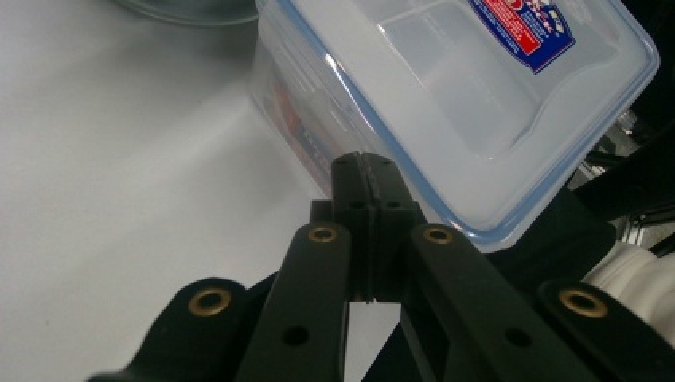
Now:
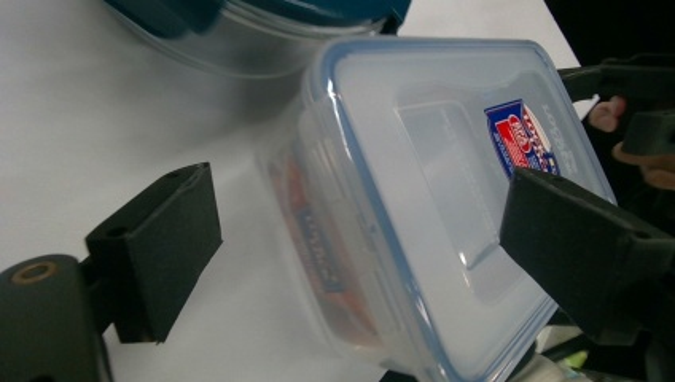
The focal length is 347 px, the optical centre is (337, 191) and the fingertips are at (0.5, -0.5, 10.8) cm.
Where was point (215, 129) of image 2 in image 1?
[212, 79]
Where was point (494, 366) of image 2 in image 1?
[511, 216]
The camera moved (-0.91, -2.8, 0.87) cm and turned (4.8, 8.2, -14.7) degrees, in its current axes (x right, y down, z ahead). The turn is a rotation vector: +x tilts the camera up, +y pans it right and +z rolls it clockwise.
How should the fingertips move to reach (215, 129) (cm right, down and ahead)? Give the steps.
In image 1: (212, 79)
Lens distortion: small
Corrected for the turn = (212, 79) rotated by (-4.8, -8.2, 14.7) degrees = (188, 70)
Parallax in y = 70 − 129 = -59 px
Pixels from centre = 70 − 191 = -121 px
Depth = (focal length × move down − pixels from centre × move ahead) / parallax = (347 × (-2.8) − (-121) × 0.87) / (-59) = (-971.6 − (-105.27)) / (-59) = -866.33 / (-59) = 14.7 cm
Right of the camera = (x − centre x) × depth / focal length = (215 − 337) × 14.7 / 347 = -5.2 cm
Down from the camera = (y − centre y) × depth / focal length = (129 − 191) × 14.7 / 347 = -2.6 cm
Offset = (right, down, depth) − fingertips = (-5.2, -2.6, 14.7) − (0.5, -0.5, 10.8) = (-5.7, -2.1, 3.9) cm
Between the fingers? no
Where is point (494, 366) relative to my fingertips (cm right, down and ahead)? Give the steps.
In image 1: (511, 216)
Lens distortion: small
Corrected for the turn = (511, 216) rotated by (-4.8, -8.2, 14.7) degrees = (440, 278)
Parallax in y = 278 − 366 = -88 px
Pixels from centre = 278 − 191 = 87 px
Depth = (focal length × move down − pixels from centre × move ahead) / parallax = (347 × (-2.8) − 87 × 0.87) / (-88) = (-971.6 − 75.69) / (-88) = -1047.29 / (-88) = 11.9 cm
Right of the camera = (x − centre x) × depth / focal length = (494 − 337) × 11.9 / 347 = 5.4 cm
Down from the camera = (y − centre y) × depth / focal length = (366 − 191) × 11.9 / 347 = 6.0 cm
Offset = (right, down, depth) − fingertips = (5.4, 6.0, 11.9) − (0.5, -0.5, 10.8) = (4.9, 6.5, 1.1) cm
Between the fingers? no
